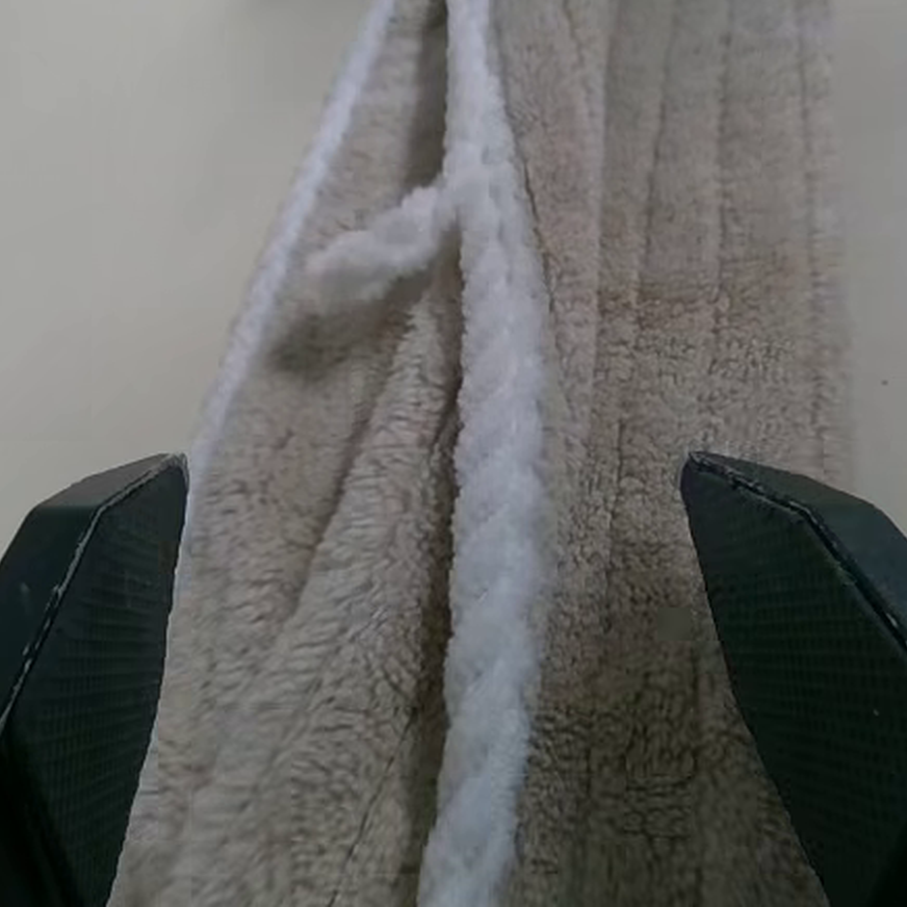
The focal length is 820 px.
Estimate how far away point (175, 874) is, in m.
0.082
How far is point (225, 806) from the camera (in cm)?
8.4
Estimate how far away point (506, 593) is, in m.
0.089
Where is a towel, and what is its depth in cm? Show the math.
Position in the image: (550, 271)
Edges: (206, 407), (845, 407)
Apparent size = 845 - 206 = 639 px
Physical size ~ 9.1 cm
Depth = focal length * physical size / apparent size = 820 * 9.1 / 639 = 11.7 cm
